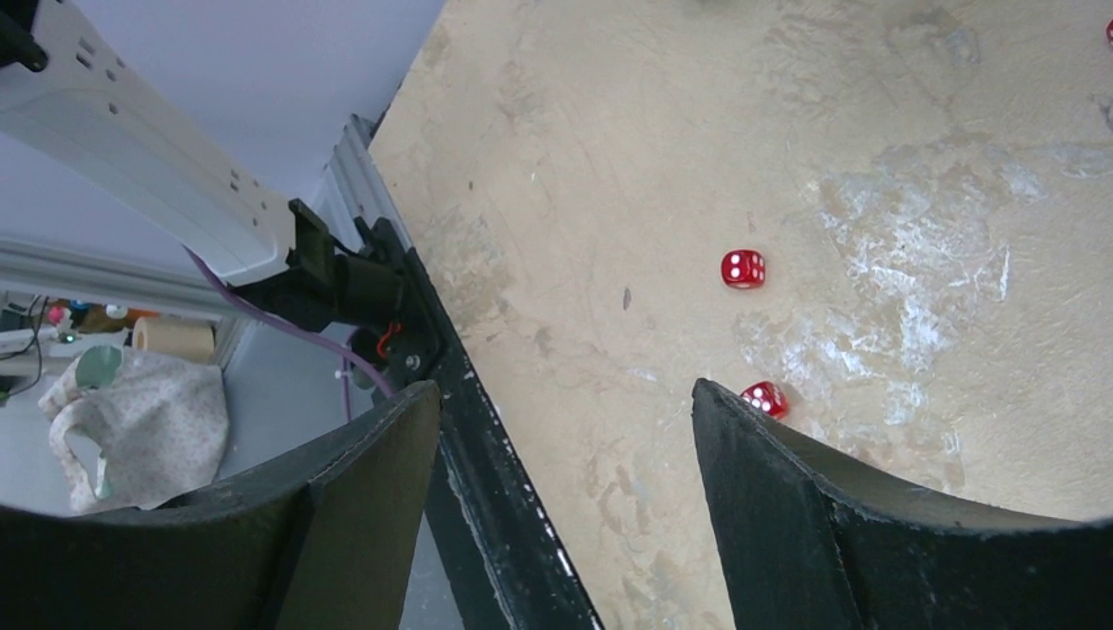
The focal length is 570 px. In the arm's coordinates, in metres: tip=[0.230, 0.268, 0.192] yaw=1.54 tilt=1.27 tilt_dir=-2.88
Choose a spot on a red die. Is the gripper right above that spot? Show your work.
Red die: pixel (771, 397)
Spot straight below the gripper: (818, 467)
Offset right in the picture: about -0.012 m
Offset up in the picture: about 0.034 m
Picture right, in the arm's axes = (cos(yaw), sin(yaw)) = (cos(1.54), sin(1.54)) = (0.031, 1.000)
Picture up, in the arm's axes = (-sin(yaw), cos(yaw)) = (-1.000, 0.031)
Move = offset right * picture right + offset up * picture up = -0.012 * (0.031, 1.000) + 0.034 * (-1.000, 0.031) = (-0.034, -0.011) m
New position = tip + move = (0.230, 0.268) + (-0.034, -0.011) = (0.196, 0.257) m
Distance to move = sqrt((-0.034)^2 + (-0.011)^2) = 0.036 m
Lined up (within 0.02 m)? 0.036 >= 0.02, so no
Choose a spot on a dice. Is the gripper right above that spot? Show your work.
Dice: pixel (743, 263)
Spot straight below the gripper: (818, 467)
Offset right in the picture: about -0.014 m
Offset up in the picture: about 0.104 m
Picture right, in the arm's axes = (cos(yaw), sin(yaw)) = (cos(1.54), sin(1.54)) = (0.031, 1.000)
Picture up, in the arm's axes = (-sin(yaw), cos(yaw)) = (-1.000, 0.031)
Move = offset right * picture right + offset up * picture up = -0.014 * (0.031, 1.000) + 0.104 * (-1.000, 0.031) = (-0.104, -0.011) m
New position = tip + move = (0.230, 0.268) + (-0.104, -0.011) = (0.126, 0.257) m
Distance to move = sqrt((-0.104)^2 + (-0.011)^2) = 0.105 m
Lined up (within 0.02 m)? 0.105 >= 0.02, so no
